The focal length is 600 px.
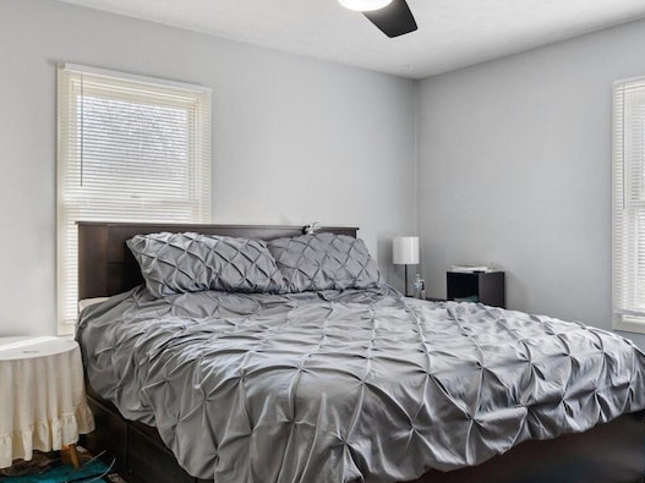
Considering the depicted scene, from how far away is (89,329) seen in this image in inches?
116

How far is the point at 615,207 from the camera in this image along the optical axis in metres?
3.76

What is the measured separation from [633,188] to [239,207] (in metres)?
2.49

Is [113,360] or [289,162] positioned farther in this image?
[289,162]

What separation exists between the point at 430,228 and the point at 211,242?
90.3 inches

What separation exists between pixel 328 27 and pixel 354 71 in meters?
0.94

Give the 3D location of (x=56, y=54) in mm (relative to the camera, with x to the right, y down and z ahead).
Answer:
(-1499, -1057, 3347)

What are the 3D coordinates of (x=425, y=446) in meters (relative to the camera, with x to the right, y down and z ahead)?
(0.29, 0.58, 1.68)

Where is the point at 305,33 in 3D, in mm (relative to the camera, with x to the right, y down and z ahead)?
(-113, -1364, 3928)

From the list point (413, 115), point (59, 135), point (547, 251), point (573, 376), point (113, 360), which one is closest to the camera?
point (573, 376)

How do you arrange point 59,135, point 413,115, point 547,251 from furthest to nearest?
point 413,115
point 547,251
point 59,135

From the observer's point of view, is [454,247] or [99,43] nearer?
[99,43]

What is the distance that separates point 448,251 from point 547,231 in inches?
35.4

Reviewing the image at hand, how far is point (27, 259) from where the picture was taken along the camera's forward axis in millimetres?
3249

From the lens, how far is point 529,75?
4.28 m

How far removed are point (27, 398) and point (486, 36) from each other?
344 centimetres

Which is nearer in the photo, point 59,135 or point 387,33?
point 387,33

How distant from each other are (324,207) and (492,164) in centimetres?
130

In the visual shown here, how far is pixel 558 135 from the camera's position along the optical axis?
13.4ft

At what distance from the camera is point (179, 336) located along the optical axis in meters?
2.33

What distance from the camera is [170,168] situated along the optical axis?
378cm

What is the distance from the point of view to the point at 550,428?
81.1 inches

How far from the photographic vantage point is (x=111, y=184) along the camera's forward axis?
11.6ft
